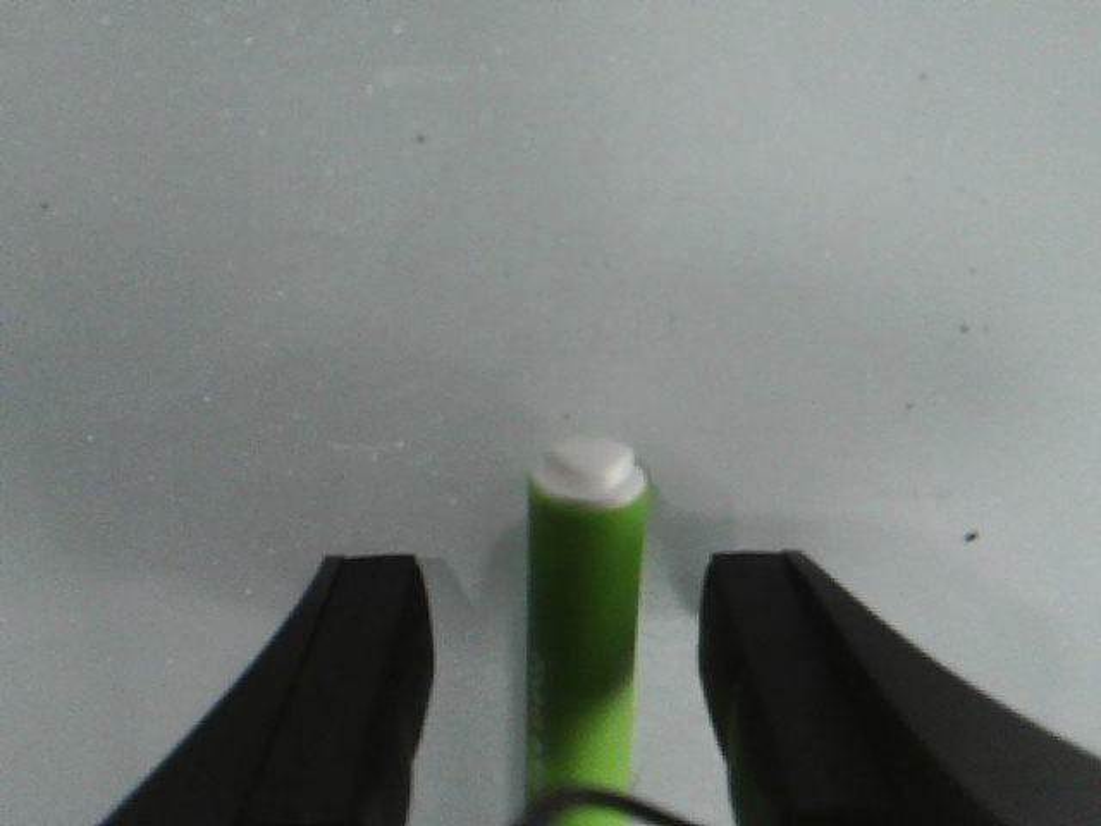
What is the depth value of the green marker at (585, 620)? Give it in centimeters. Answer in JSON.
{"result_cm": 11.8}
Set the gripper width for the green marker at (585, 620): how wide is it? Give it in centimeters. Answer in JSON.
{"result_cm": 1.6}
